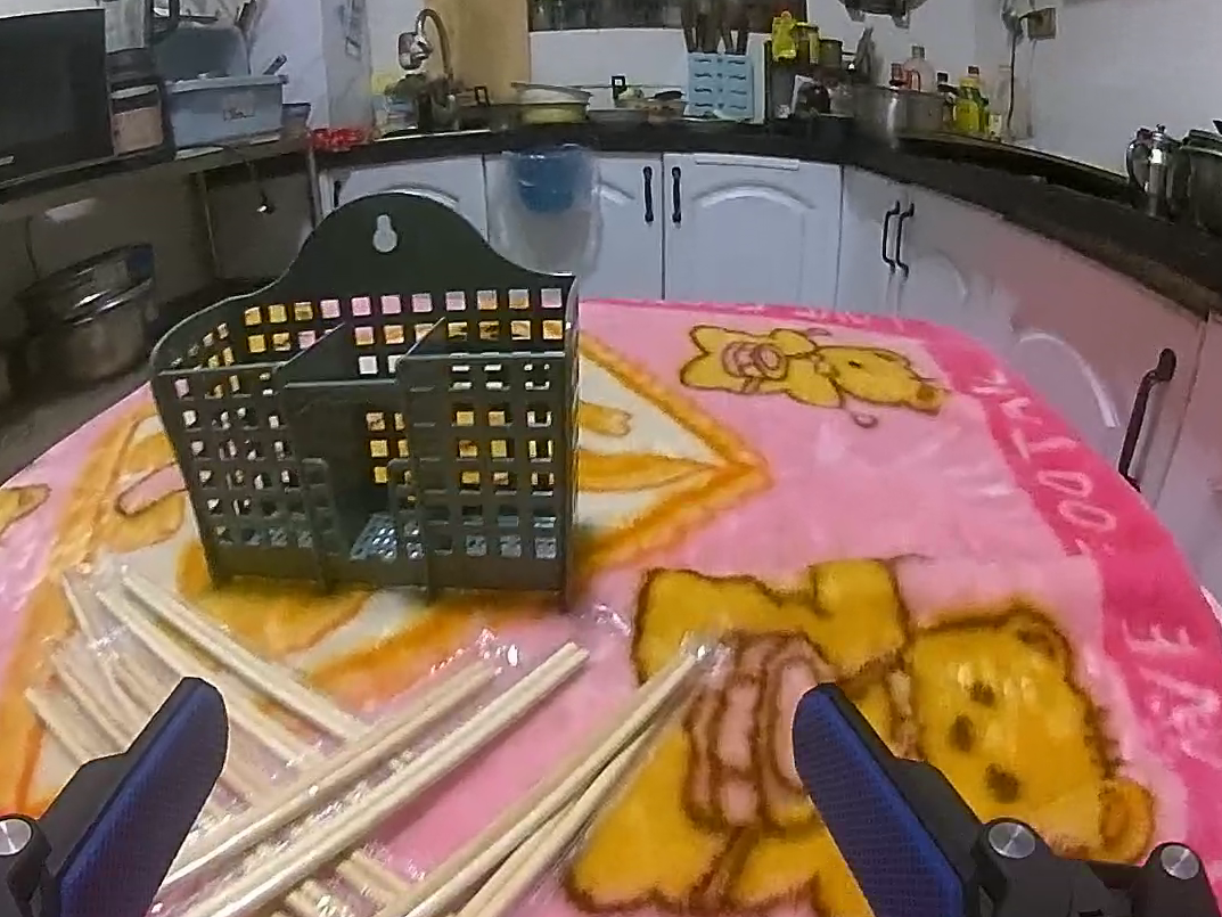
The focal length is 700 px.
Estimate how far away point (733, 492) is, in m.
0.36
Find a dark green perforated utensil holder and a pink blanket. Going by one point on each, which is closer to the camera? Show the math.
Dark green perforated utensil holder: at (286, 418), depth ≈ 26.5 cm
Pink blanket: at (849, 494), depth ≈ 34.7 cm
Depths: 26.5 < 34.7
Answer: dark green perforated utensil holder
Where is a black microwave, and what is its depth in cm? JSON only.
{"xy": [46, 120], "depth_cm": 73.6}
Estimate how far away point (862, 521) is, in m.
0.32
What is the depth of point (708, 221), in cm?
143.5
